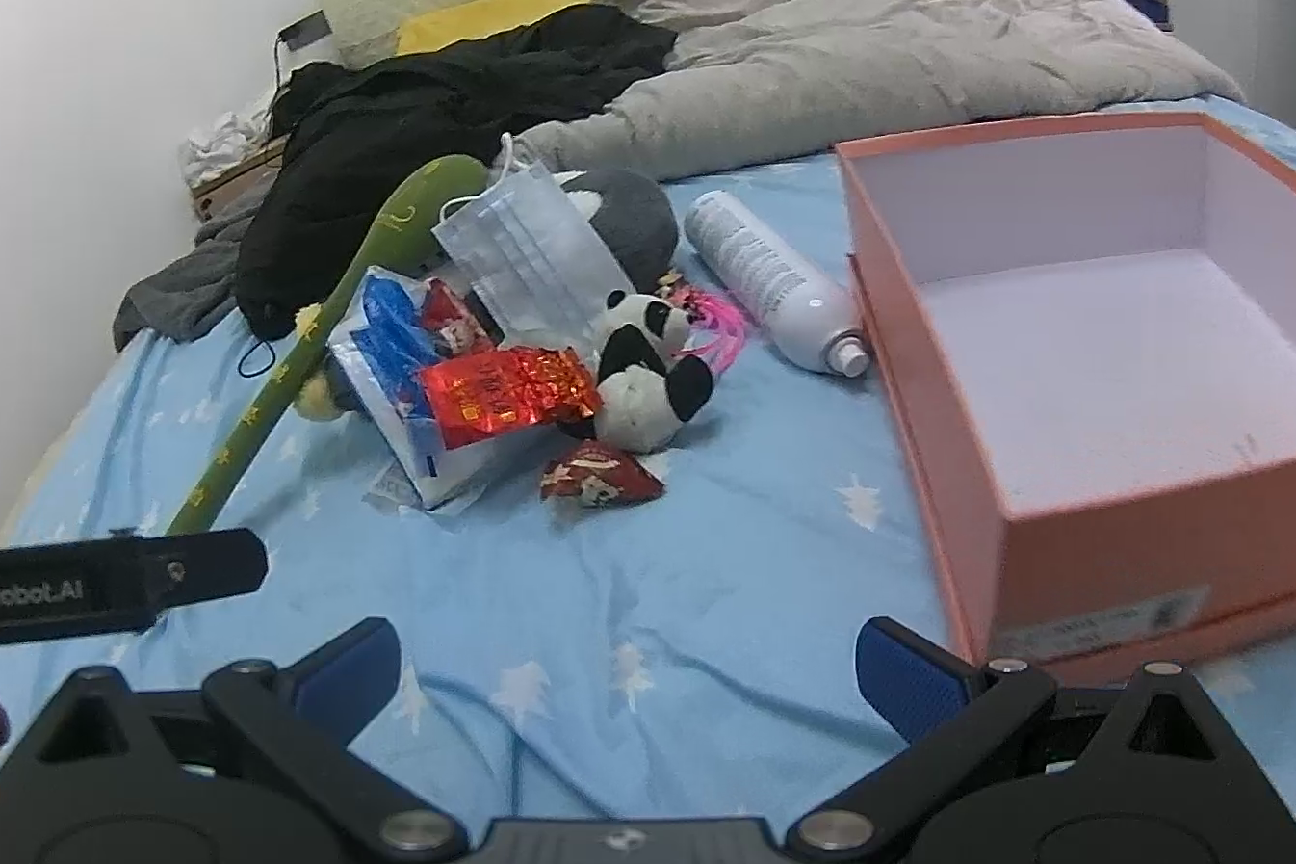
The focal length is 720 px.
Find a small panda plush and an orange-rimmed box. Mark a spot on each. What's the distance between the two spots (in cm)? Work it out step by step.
Small panda plush: pixel (652, 389), depth ≈ 43.2 cm
Orange-rimmed box: pixel (1127, 328), depth ≈ 38.9 cm
Offset across the image ≈ 32.2 cm
Depth offset = 43.2 − 38.9 = 4.3 cm
Straight-line distance = √(offset across the image² + depth offset²) = √(32.2² + 4.3²) = 32.5 cm
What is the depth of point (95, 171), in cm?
133.7
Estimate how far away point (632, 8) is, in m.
1.006
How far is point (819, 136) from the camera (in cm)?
66.1
